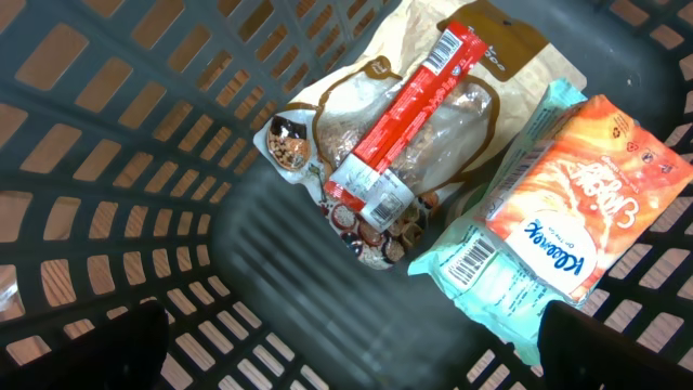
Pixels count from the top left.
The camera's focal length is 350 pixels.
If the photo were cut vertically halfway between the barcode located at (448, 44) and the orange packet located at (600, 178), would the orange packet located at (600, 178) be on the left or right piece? Right
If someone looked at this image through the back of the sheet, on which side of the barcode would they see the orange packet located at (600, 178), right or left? Left
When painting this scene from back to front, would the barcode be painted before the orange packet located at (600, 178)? Yes
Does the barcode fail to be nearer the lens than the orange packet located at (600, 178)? Yes
